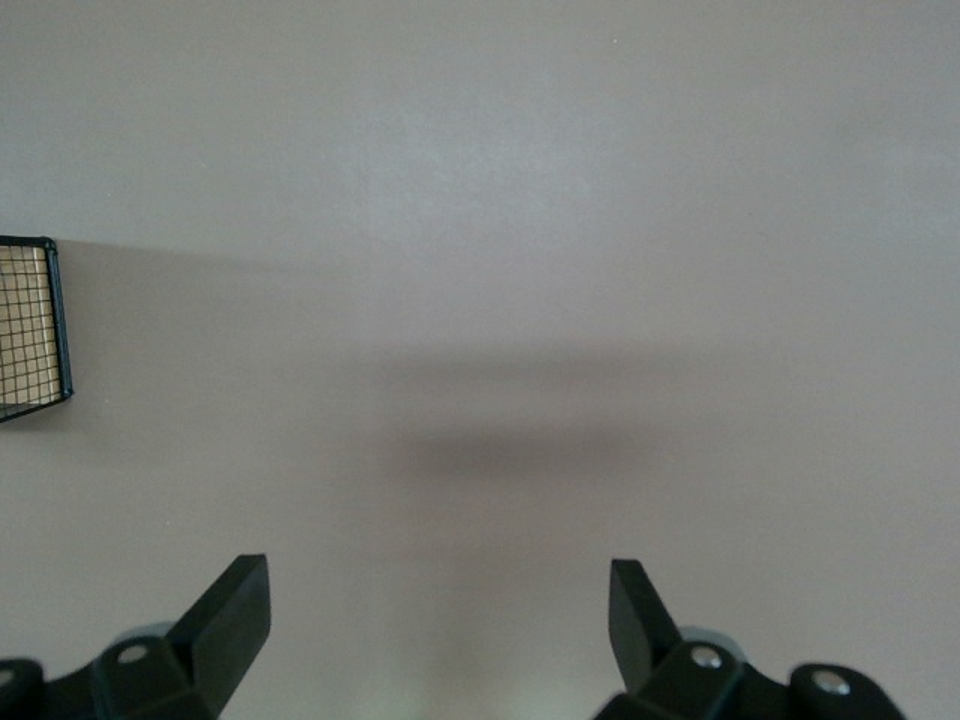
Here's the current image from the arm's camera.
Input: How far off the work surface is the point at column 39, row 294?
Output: approx. 16 millimeters
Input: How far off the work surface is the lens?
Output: approx. 552 millimeters
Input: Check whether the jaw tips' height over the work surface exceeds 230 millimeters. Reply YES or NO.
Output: YES
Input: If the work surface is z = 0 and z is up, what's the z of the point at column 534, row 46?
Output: approx. 0 millimeters
